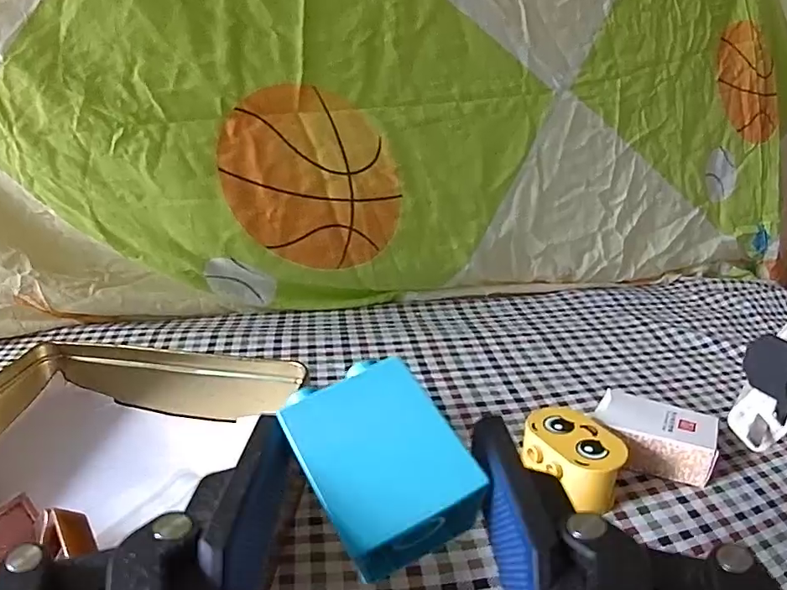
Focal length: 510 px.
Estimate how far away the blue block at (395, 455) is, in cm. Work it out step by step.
True span: about 3.1 cm
Opposite edges: (318, 499), (449, 426)
Apparent span = sqrt((449 - 318)^2 + (499 - 426)^2) = 150 px
Distance from the camera = focal length * true span / apparent span = 510 * 3.1 / 150 = 10.5 cm
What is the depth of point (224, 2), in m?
0.35
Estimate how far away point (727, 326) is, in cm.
43.1
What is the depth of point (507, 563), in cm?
8.4
